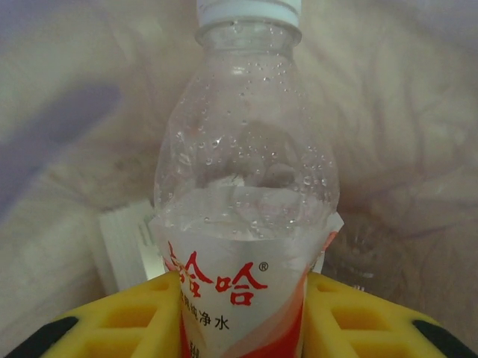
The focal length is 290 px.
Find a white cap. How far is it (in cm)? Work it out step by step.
Pixel: (213, 11)
Edges: (197, 13), (300, 13)
Size in the image = 300 − 197 = 103 px
True size ≈ 3.0 cm
Depth = focal length × true size / size in the image = 290 × 3.0 / 103 = 8.4 cm
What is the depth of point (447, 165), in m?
0.135
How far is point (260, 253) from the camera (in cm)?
6.6
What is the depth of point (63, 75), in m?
0.110
